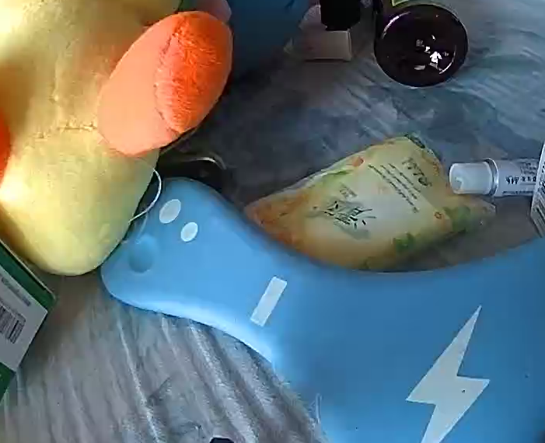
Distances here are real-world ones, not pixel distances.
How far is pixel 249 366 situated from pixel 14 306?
88mm

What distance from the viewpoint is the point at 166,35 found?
135 mm

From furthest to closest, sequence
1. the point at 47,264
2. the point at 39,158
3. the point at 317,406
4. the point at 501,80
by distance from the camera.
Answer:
the point at 501,80 → the point at 47,264 → the point at 39,158 → the point at 317,406

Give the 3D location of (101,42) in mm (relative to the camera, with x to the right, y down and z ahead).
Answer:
(-58, -61, 144)

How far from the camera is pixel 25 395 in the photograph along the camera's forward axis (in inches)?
6.16

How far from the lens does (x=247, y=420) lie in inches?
5.04

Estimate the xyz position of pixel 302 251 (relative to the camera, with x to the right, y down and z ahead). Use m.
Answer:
(0.009, 0.010, 0.152)

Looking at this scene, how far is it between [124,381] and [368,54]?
0.241 metres

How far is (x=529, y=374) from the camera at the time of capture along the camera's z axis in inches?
3.50

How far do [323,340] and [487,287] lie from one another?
1.74 inches

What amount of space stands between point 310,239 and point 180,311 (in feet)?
0.161

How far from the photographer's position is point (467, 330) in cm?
10.2

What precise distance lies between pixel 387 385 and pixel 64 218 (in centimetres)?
11.4

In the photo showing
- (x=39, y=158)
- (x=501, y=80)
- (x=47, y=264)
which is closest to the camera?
(x=39, y=158)

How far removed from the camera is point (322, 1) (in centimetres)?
26.8

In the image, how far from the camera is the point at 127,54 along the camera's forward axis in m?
0.138

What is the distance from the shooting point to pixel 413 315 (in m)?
0.111

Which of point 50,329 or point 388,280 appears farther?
point 50,329

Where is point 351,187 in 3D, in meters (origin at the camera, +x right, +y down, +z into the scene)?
(0.027, -0.012, 0.166)

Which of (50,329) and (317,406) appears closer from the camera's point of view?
(317,406)

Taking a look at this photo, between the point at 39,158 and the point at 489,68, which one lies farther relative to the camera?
the point at 489,68

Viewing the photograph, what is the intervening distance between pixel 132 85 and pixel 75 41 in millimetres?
31

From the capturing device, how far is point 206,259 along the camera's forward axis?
157 mm
